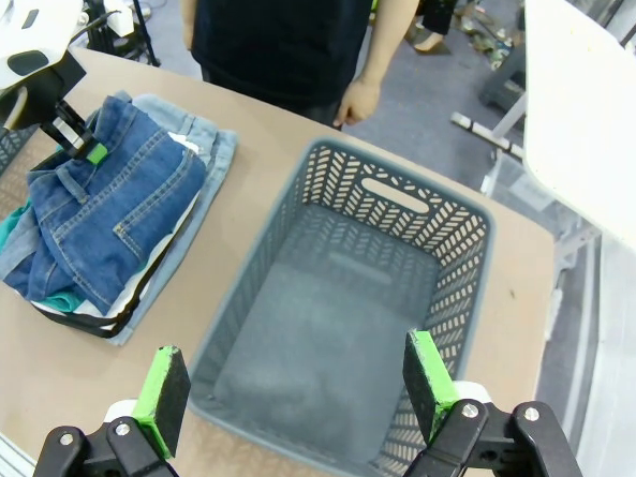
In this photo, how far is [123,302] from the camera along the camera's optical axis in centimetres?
37.9

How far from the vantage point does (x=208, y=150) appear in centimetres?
49.3

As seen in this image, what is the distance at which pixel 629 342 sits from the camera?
4.075 feet

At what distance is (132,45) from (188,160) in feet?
6.26

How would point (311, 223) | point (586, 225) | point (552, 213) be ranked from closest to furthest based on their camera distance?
1. point (311, 223)
2. point (586, 225)
3. point (552, 213)

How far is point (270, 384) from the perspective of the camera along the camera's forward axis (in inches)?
16.16

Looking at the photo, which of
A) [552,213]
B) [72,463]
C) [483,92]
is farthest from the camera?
[483,92]

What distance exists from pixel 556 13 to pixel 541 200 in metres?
0.95

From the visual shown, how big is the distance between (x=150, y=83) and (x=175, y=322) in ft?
1.32

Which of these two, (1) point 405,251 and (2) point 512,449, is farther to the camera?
(1) point 405,251

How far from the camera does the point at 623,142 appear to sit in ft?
2.55

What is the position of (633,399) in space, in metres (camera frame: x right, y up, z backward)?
(1.231, -0.612, -1.062)

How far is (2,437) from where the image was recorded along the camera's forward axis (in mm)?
316

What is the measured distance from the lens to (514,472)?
0.283 feet

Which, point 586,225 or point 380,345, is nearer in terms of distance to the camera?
point 380,345

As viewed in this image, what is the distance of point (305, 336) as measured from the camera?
440 millimetres

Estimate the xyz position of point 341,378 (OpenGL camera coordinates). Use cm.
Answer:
(2.7, -15.9, -42.5)

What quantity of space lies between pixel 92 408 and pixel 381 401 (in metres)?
0.33

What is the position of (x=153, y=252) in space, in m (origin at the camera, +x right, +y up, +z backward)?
(-0.185, -0.015, -0.415)

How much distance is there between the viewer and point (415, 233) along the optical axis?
1.594 ft

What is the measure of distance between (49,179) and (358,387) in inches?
16.43

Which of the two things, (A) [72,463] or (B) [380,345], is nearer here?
(A) [72,463]

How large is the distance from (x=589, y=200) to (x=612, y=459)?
1.14 metres
